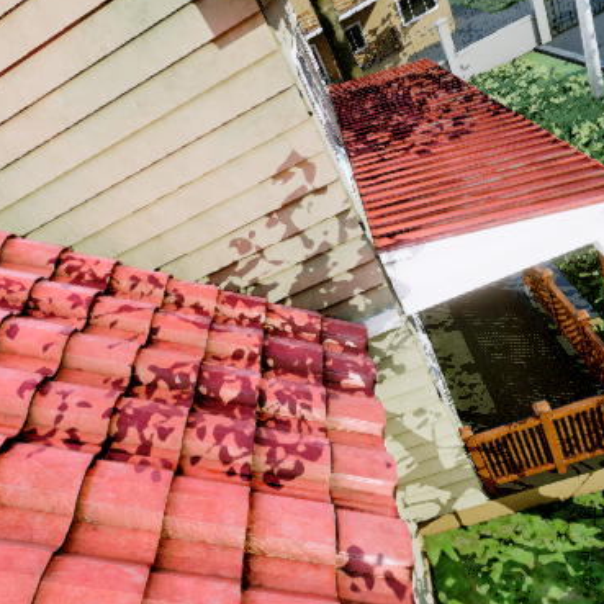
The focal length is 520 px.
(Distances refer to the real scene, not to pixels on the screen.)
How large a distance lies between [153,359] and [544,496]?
4971 mm

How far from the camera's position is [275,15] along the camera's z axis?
4492 millimetres

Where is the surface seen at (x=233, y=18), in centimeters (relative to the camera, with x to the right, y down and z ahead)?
(-46, -185, 353)

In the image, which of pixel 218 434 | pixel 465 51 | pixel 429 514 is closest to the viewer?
pixel 218 434

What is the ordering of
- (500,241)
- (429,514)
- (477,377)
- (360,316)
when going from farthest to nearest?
(477,377) → (429,514) → (360,316) → (500,241)

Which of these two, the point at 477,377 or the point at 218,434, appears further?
the point at 477,377

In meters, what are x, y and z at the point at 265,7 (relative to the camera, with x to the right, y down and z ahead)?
(-0.27, -2.12, 3.91)

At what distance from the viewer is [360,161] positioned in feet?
21.6

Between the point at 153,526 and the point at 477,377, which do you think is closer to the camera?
the point at 153,526

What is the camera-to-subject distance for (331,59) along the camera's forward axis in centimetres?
3033

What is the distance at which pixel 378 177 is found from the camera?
595cm

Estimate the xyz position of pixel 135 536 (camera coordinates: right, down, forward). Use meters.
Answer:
(-0.80, 1.12, 2.42)

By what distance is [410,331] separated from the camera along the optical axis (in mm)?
4848

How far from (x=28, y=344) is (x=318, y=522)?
81.3 inches

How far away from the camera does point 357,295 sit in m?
4.63

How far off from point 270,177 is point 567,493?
16.2ft

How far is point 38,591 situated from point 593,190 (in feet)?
15.4

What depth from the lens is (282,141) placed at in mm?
3947

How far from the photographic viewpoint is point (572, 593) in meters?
5.27

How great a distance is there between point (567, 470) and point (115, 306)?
5.21 meters

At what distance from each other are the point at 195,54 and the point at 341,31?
614 inches

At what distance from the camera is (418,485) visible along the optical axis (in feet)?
19.4

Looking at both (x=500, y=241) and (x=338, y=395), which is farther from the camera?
(x=500, y=241)
